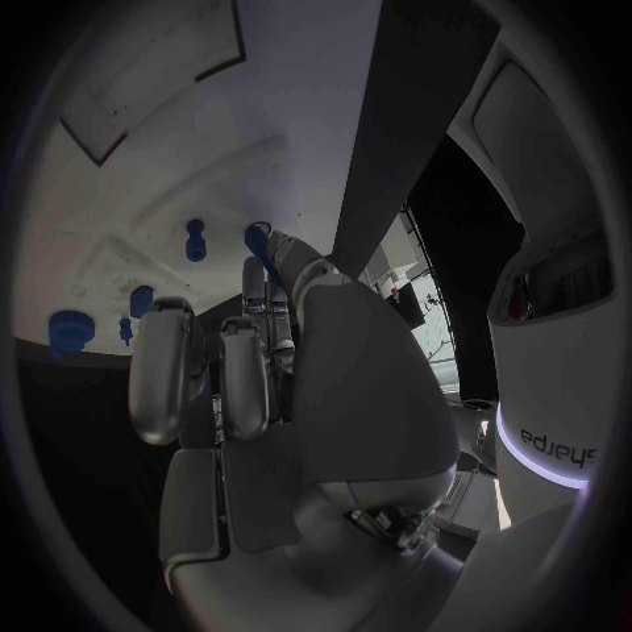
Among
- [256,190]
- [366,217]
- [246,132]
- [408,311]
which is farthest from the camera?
[408,311]

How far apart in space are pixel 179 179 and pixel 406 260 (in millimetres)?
1818

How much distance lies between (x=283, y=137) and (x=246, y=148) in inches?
0.82

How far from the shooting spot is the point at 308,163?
0.337ft

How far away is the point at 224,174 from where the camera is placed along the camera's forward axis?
0.266 feet

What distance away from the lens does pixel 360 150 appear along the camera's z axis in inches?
4.24

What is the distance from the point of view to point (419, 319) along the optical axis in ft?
4.846

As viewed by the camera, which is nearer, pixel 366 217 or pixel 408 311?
pixel 366 217

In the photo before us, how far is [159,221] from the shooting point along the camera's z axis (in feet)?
0.268

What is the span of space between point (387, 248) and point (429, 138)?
1530 mm

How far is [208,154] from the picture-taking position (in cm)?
6.7

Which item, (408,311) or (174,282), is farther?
(408,311)

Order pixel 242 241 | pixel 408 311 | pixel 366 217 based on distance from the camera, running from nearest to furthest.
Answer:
pixel 242 241
pixel 366 217
pixel 408 311

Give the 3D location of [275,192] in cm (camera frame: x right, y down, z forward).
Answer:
(-2.5, -6.9, 11.2)

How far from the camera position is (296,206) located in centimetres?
13.5

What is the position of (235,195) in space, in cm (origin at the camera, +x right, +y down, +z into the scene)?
(-4.9, -6.1, 9.8)

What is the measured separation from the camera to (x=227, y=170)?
8.0 centimetres

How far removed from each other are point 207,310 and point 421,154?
0.304 m

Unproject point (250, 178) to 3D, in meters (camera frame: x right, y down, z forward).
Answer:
(-0.037, -0.067, 0.092)

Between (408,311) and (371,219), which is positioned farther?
(408,311)

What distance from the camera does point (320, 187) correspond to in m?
0.128

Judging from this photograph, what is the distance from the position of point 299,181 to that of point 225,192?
0.052 m

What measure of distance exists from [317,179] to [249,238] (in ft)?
0.211
